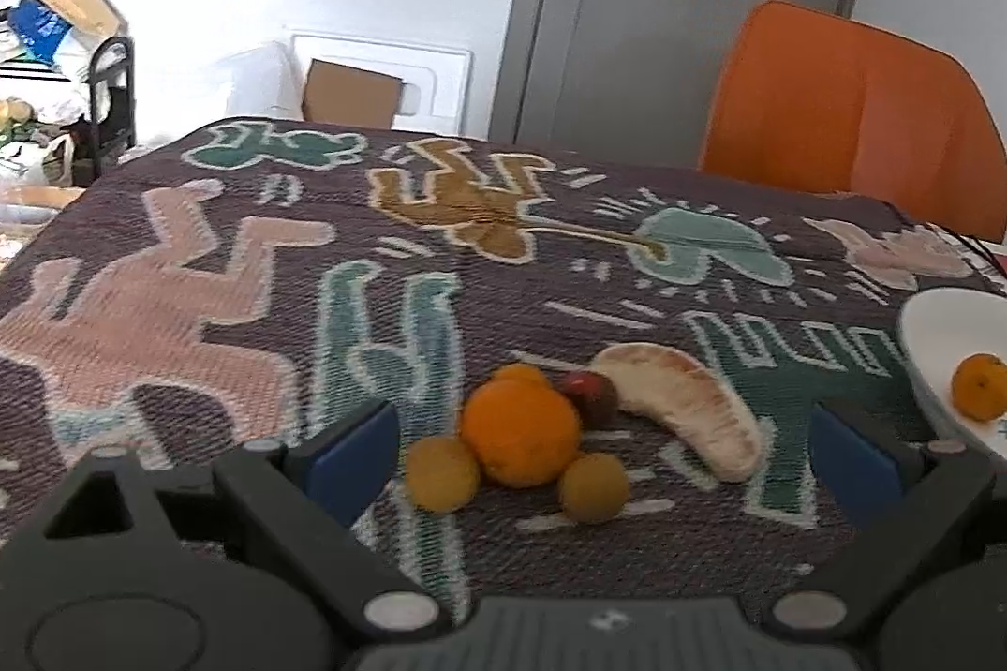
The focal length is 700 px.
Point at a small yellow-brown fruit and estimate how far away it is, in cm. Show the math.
Position in the image: (592, 489)
Edge pixels: (559, 492), (628, 484)
Span in pixels = √((628 - 559)² + (492 - 484)²) = 69 px
True span ≈ 2.5 cm
Distance from the camera = focal length × true span / span in pixels = 700 × 2.5 / 69 = 25.4 cm
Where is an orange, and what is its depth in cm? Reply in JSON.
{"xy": [982, 392], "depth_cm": 32.9}
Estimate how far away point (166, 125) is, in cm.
160.0
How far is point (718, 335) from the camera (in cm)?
36.5
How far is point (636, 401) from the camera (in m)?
0.298
